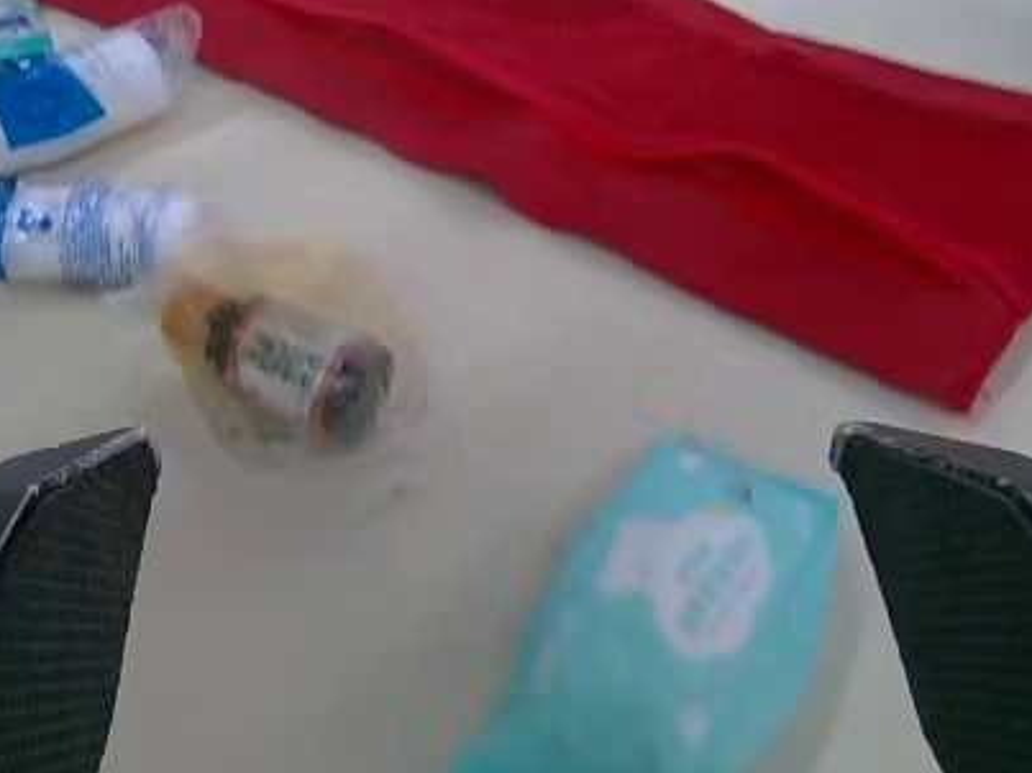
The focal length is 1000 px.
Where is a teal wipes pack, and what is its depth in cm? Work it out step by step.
Pixel: (674, 638)
Edges: (542, 594), (784, 722)
Size in the image = √((784 - 542)² + (722 - 594)²) = 274 px
Real size ≈ 4.7 cm
Distance = focal length × real size / size in the image = 1000 × 4.7 / 274 = 17.2 cm
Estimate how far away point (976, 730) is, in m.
0.078
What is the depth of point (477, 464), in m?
0.239
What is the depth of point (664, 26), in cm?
40.2
